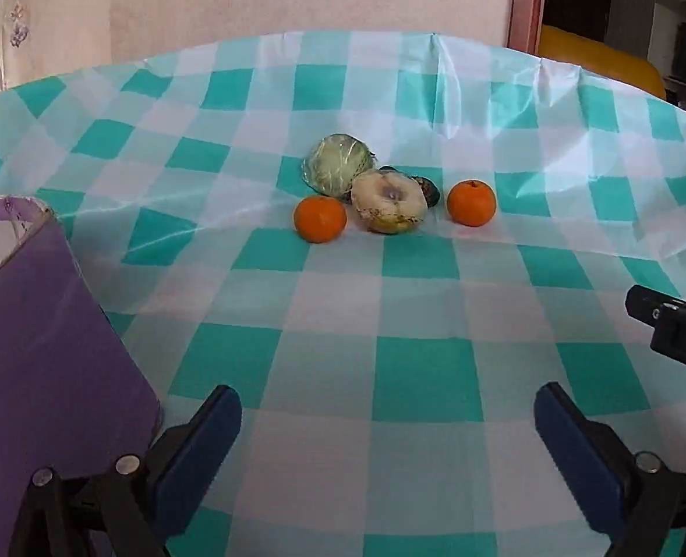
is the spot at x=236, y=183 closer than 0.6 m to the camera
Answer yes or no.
Yes.

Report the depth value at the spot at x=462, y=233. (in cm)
29.3

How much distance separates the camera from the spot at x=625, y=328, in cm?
19.7

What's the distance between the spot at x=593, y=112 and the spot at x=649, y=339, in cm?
27.2

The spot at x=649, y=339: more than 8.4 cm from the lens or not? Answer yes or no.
Yes.

